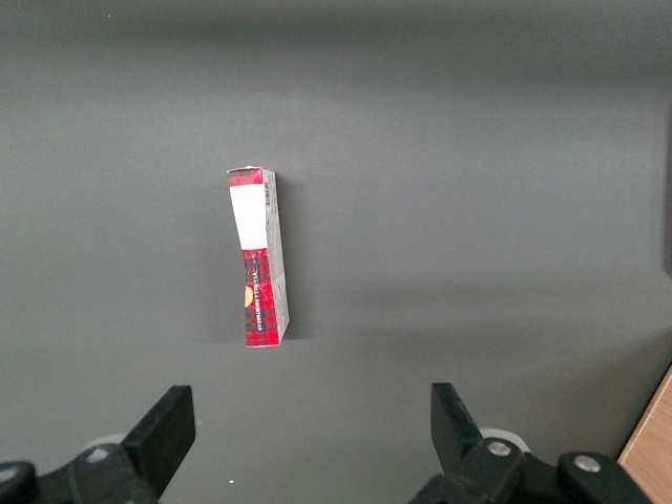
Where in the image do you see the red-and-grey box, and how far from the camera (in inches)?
(259, 257), 18.4 inches

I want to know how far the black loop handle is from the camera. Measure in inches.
not found

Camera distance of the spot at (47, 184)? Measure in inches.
20.3 inches

